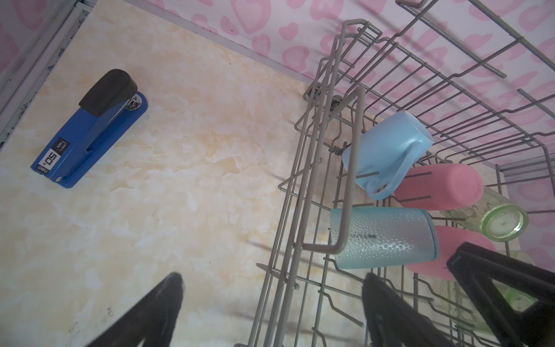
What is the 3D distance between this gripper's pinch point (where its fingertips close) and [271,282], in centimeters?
23.2

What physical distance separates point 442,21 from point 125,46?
52.4cm

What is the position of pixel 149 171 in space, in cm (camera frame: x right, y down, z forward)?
(-17.4, -0.4, 28.1)

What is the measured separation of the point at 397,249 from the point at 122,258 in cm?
33.6

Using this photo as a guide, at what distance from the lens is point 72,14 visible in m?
0.317

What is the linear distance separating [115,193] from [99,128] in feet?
0.261

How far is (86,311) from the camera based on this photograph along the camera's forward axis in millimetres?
223

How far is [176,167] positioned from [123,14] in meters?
0.266

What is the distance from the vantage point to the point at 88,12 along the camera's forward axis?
0.311 metres

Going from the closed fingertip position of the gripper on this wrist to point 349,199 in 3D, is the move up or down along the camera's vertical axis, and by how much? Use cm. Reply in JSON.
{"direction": "up", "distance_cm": 3.5}

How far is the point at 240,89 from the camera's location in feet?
1.201

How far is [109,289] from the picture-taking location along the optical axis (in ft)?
0.770

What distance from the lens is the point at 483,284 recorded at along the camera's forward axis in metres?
0.138

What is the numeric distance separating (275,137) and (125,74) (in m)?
0.234

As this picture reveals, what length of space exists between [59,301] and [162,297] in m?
0.255

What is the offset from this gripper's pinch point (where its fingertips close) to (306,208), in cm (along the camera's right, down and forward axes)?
(3.4, -2.1, 8.3)

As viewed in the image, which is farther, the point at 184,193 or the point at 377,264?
the point at 184,193

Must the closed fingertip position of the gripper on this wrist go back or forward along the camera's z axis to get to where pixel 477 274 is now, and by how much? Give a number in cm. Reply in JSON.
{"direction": "forward", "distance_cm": 4.4}

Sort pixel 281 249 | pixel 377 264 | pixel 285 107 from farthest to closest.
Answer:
pixel 285 107 → pixel 281 249 → pixel 377 264

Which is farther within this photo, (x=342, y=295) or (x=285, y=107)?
(x=285, y=107)

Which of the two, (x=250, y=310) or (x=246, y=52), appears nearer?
(x=250, y=310)

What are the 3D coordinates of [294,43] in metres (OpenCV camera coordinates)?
(0.051, -0.246, 0.393)

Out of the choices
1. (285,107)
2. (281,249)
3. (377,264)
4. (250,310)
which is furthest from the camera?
(285,107)

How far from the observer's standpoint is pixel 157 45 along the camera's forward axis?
1.091 ft

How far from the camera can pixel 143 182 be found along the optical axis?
27.5 cm

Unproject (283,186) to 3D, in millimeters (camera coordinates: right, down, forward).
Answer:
(24, 21, 348)

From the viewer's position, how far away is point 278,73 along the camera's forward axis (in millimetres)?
408
